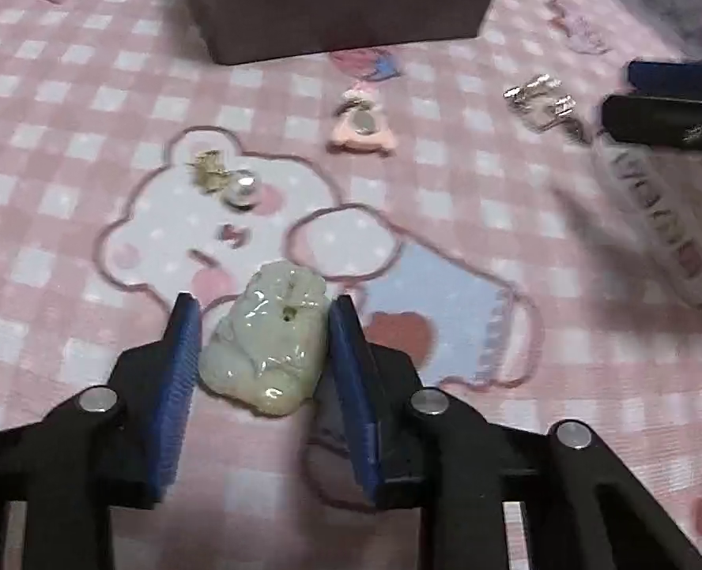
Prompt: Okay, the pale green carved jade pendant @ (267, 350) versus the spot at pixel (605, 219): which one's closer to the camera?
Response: The pale green carved jade pendant @ (267, 350) is in front.

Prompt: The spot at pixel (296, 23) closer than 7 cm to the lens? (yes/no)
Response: no

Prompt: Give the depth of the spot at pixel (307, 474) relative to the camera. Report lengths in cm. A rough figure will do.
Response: 11 cm.

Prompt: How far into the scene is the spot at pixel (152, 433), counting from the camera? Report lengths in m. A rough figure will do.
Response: Around 0.08 m.

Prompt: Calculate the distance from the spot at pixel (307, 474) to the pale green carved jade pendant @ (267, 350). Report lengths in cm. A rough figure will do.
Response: It's about 3 cm.

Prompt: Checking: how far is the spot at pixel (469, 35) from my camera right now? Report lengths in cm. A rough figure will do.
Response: I'd estimate 22 cm.

